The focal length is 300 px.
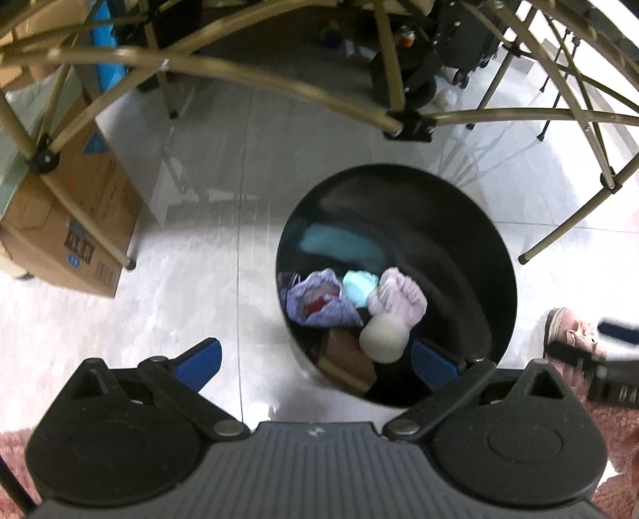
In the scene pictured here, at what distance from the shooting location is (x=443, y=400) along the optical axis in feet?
0.228

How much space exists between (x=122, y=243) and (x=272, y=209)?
1.003 ft

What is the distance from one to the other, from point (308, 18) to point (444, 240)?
1.092 m

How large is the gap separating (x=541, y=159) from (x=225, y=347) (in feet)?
3.474

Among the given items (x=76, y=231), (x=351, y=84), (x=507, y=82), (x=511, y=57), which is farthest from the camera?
(x=507, y=82)

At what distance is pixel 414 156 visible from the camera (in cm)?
65.5

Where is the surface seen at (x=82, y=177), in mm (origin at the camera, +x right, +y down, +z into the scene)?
(-353, -136, 331)

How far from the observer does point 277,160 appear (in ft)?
2.007

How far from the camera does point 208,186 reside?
57.4 cm

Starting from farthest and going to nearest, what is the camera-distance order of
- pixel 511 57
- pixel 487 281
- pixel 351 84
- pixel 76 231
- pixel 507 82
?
pixel 507 82 > pixel 351 84 > pixel 511 57 > pixel 76 231 > pixel 487 281

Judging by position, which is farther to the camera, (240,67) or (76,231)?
(76,231)

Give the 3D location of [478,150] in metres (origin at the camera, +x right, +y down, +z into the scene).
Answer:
(0.448, -0.326, 0.698)

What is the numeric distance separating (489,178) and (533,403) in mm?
768

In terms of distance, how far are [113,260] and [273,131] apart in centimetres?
45.1

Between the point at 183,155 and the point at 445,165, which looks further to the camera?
the point at 445,165

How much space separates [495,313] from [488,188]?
1.732 ft

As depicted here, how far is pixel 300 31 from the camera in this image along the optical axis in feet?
2.877

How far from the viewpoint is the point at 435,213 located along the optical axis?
308mm

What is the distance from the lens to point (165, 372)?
8.2 cm

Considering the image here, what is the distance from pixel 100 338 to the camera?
43.7 cm

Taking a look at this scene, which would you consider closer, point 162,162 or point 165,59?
point 165,59

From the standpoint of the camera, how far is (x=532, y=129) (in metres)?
0.801

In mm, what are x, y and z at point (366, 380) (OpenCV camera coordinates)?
(58, 133, 333)
